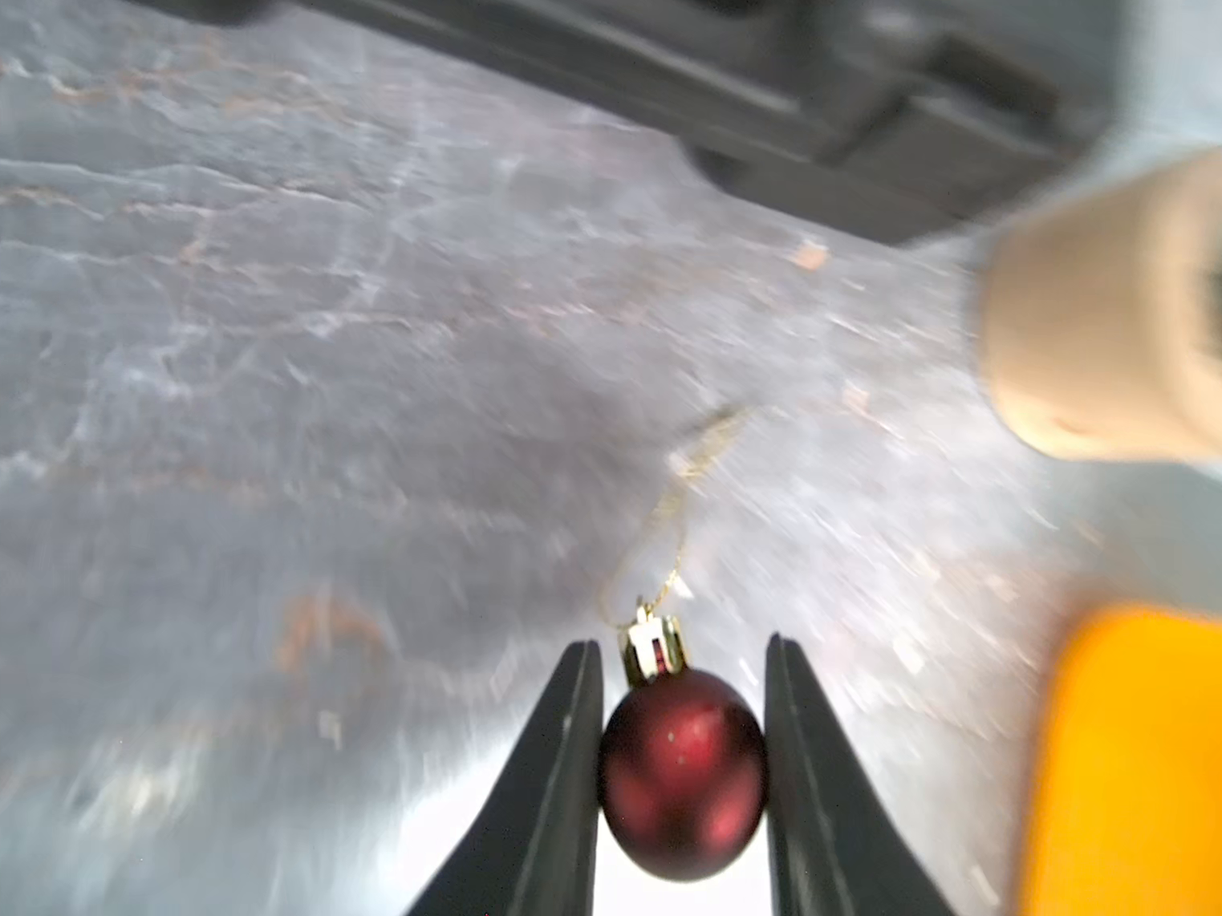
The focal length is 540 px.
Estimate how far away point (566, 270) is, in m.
0.122
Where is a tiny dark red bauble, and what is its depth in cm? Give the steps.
Position in the image: (681, 747)
Edge pixels: (599, 774), (767, 774)
Size in pixels = 767 − 599 = 168 px
Actual size ≈ 2.5 cm
Distance from the camera = focal length × actual size / size in pixels = 540 × 2.5 / 168 = 8.0 cm
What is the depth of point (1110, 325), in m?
0.139
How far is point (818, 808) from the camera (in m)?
0.063
